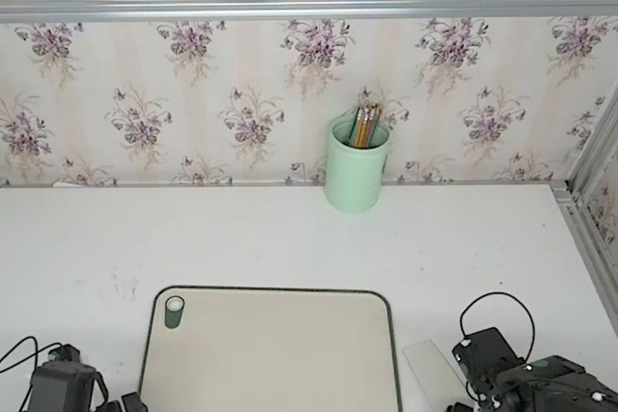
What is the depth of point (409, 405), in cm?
94.1
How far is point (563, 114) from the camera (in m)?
1.160
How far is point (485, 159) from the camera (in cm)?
124.5
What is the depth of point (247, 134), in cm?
118.7
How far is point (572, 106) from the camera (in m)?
1.152
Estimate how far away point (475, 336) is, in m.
0.748
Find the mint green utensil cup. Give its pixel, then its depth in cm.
(354, 174), 114.0 cm
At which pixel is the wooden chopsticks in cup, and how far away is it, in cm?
(365, 117), 110.6 cm
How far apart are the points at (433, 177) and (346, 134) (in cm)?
23.4
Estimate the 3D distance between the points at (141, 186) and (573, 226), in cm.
84.9
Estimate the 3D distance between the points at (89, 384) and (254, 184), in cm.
67.9
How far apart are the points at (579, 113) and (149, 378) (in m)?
0.915
